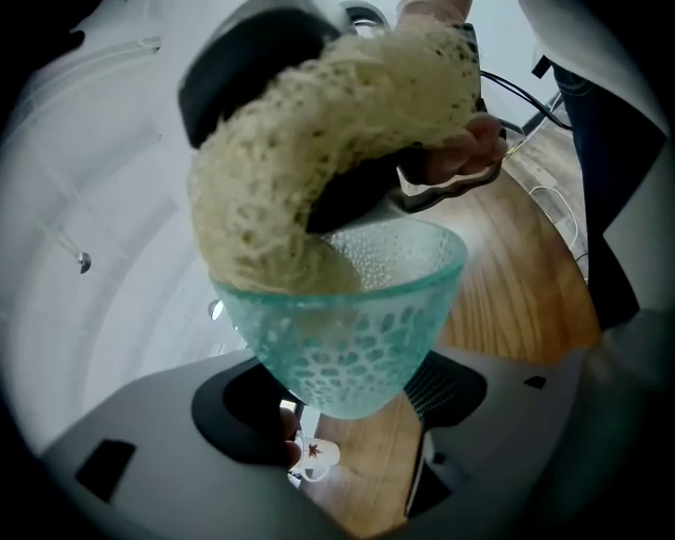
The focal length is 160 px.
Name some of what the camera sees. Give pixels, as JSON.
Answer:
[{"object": "teal dimpled glass cup", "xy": [353, 323]}, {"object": "scrubber", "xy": [307, 170]}]

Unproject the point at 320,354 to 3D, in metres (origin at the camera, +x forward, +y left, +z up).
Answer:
(0.043, 0.006, -0.026)

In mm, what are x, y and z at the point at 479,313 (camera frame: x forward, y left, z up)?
(175, -194, -65)

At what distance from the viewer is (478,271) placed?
0.202 m

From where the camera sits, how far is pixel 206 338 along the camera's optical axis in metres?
3.561

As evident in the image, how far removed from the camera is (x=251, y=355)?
0.059 meters

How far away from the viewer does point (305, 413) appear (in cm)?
43.2

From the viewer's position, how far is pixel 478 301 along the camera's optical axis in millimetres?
184

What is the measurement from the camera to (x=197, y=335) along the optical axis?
3247 mm

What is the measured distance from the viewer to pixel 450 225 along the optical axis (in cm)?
29.5

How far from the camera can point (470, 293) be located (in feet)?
0.655
